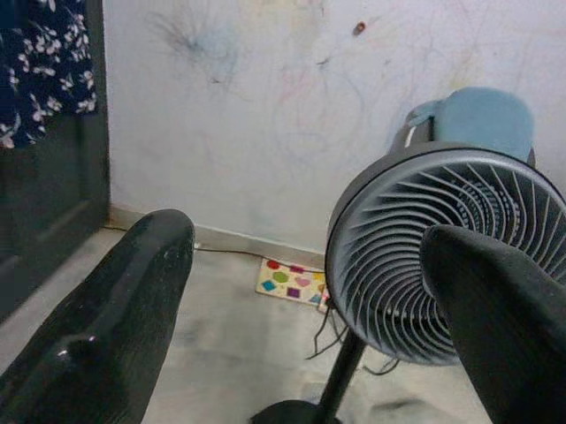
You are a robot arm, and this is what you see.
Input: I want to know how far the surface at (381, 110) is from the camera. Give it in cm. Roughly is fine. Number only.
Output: 108
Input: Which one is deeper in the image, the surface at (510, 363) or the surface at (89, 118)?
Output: surface at (89, 118)
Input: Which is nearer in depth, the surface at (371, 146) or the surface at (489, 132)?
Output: surface at (489, 132)
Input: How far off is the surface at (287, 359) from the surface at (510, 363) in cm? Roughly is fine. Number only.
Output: 101
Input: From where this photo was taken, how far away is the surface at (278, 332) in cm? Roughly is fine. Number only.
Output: 107
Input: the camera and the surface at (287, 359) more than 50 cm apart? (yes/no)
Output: Yes.
